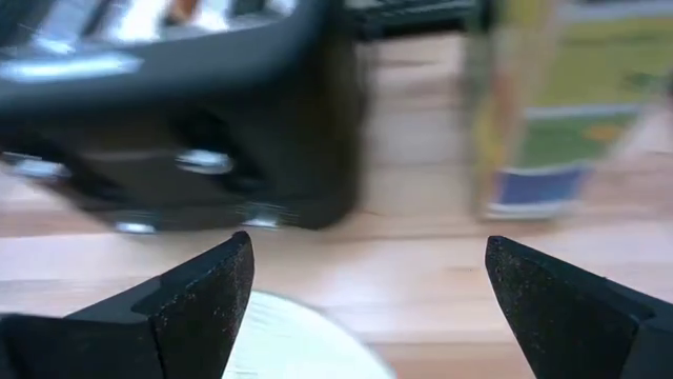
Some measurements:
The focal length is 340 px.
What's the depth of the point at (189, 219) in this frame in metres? 0.284 meters, roughly.
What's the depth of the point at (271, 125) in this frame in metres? 0.184 meters, roughly.
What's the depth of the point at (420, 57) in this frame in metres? 0.387 meters, roughly.
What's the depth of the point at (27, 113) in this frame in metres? 0.184 meters, roughly.
